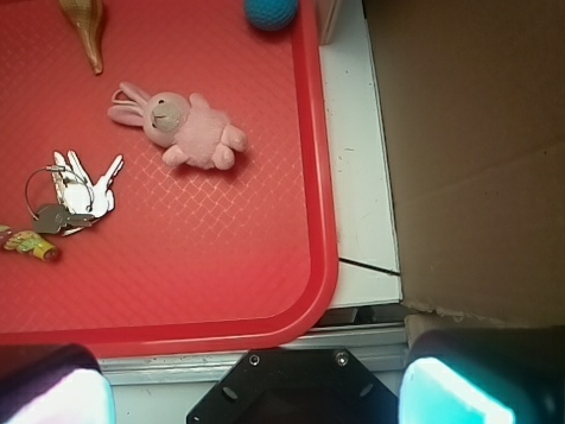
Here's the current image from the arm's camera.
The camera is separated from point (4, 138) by 11 in.
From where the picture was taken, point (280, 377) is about 10 in away.
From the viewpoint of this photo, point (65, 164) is 11 in away.
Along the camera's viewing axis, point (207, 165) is 10 in out.
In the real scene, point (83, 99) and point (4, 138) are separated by 3 in, point to point.
